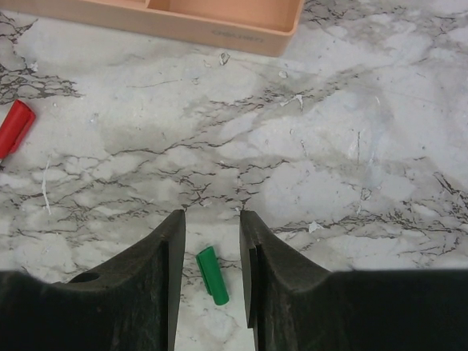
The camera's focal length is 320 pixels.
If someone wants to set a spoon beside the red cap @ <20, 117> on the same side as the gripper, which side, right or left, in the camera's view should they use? right
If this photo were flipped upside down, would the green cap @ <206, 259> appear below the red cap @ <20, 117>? no
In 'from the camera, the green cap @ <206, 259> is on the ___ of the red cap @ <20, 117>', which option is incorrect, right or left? left
